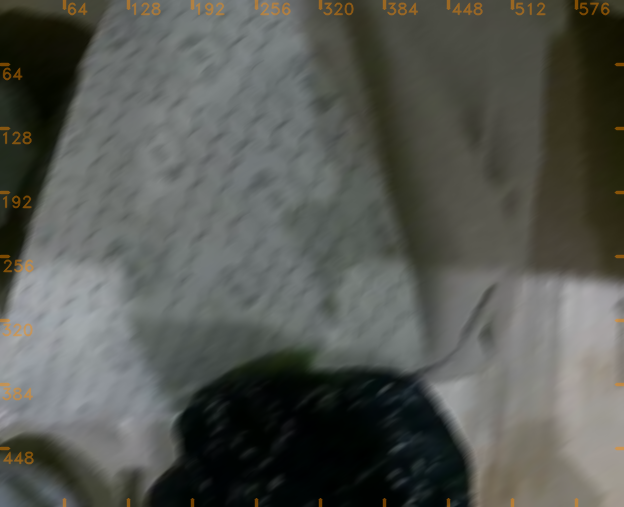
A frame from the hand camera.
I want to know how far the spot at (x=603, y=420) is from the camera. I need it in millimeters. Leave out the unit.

142

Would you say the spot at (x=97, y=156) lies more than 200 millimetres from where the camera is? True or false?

false

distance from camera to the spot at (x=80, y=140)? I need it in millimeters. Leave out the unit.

109

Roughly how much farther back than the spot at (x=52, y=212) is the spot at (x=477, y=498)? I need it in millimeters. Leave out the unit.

33

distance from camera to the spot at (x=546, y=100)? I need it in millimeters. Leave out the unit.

137

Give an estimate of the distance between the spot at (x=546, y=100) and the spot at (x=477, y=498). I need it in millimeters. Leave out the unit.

107

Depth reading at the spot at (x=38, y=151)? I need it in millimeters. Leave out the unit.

127

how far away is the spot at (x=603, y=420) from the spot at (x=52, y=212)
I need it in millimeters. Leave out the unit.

148

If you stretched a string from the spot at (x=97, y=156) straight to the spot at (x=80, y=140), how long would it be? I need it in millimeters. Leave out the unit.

6

